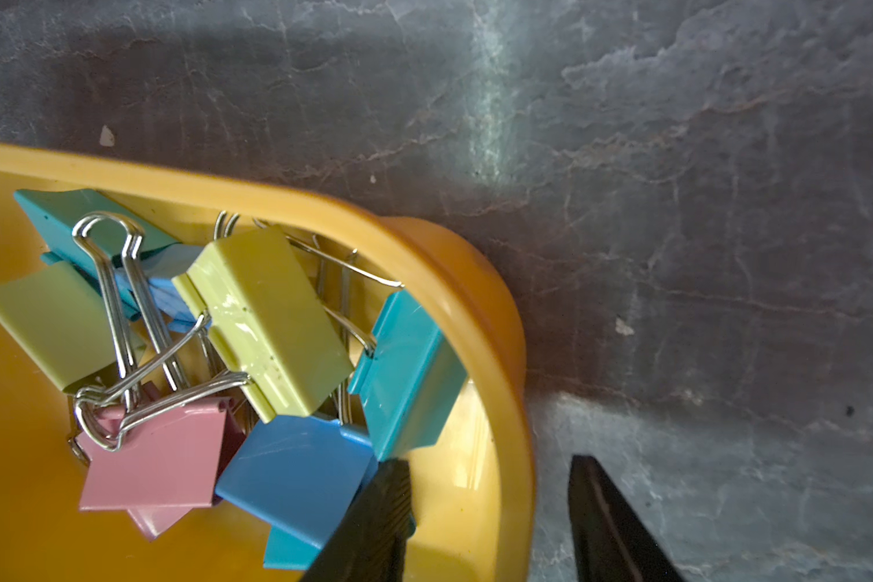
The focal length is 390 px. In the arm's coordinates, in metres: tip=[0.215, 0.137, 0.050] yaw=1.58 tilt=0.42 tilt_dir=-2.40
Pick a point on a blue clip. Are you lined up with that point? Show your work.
Blue clip: pixel (408, 381)
Where the gripper would land: (521, 399)
Offset right in the picture ≈ -0.025 m
Offset up in the picture ≈ 0.018 m
Picture right, in the arm's axes = (cos(yaw), sin(yaw)) = (cos(1.58), sin(1.58)) = (-0.009, 1.000)
Picture up, in the arm's axes = (-sin(yaw), cos(yaw)) = (-1.000, -0.009)
Move = offset right * picture right + offset up * picture up = -0.025 * (-0.009, 1.000) + 0.018 * (-1.000, -0.009) = (-0.018, -0.025) m
Goal = tip + move = (0.215, 0.137) + (-0.018, -0.025) = (0.197, 0.112) m
Distance to move = sqrt((-0.018)^2 + (-0.025)^2) = 0.031 m
Lined up (within 0.02 m)? 0.031 >= 0.02, so no
